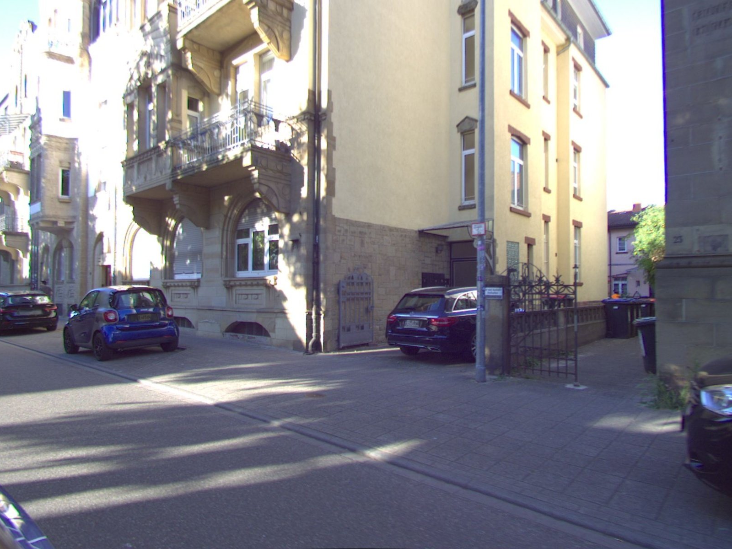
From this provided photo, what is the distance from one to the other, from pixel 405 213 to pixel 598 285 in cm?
1368

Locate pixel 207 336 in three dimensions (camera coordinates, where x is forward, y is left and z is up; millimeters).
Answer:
(12756, 4451, -1706)

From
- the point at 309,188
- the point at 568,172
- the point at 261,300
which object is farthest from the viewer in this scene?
the point at 568,172

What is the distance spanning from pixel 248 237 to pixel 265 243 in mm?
2214

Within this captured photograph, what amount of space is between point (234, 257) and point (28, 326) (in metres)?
8.26

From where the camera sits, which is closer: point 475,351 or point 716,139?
point 716,139

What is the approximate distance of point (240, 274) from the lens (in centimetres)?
1243

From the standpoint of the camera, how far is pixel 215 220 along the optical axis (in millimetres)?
12780

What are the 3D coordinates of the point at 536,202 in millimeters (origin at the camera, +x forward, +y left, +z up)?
(16018, -5971, 2451)

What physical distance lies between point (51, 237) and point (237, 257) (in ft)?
53.8

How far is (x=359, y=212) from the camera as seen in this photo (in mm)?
11174

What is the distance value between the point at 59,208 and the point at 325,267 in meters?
16.7

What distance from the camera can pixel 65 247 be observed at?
71.3 ft

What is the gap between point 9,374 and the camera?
27.1 ft

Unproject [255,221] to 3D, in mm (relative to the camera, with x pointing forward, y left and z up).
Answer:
(11973, 2895, 1350)

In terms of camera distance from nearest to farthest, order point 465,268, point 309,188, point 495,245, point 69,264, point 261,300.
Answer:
point 309,188, point 261,300, point 495,245, point 465,268, point 69,264

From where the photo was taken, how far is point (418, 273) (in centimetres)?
1308

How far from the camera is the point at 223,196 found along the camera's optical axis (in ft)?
41.1

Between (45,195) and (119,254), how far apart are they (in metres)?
5.66

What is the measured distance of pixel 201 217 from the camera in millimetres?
12820

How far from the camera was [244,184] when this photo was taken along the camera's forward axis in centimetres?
1194

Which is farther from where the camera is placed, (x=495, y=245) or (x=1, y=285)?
(x=1, y=285)
